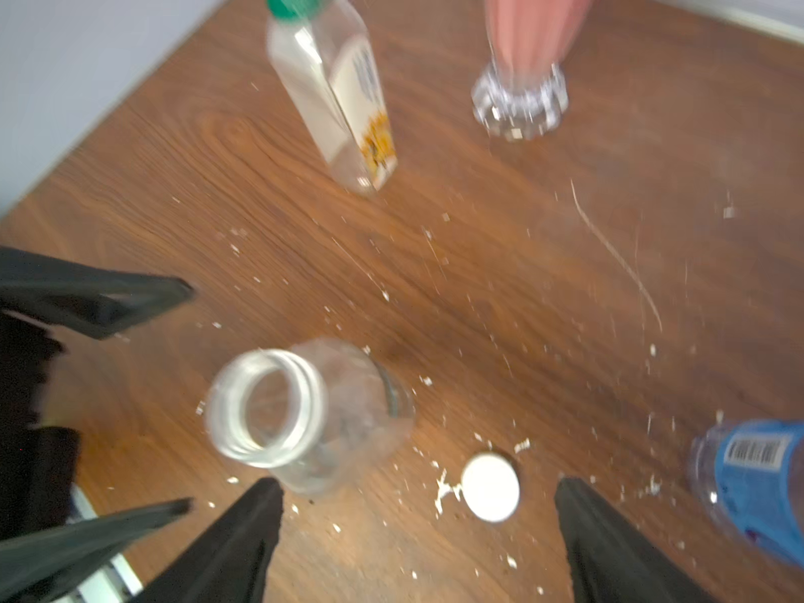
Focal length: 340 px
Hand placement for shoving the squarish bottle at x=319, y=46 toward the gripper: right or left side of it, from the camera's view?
Left.
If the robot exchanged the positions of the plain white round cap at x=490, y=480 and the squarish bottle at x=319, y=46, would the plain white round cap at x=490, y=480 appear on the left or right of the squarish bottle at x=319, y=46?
Left.
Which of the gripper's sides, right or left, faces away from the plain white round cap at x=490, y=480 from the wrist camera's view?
Left.
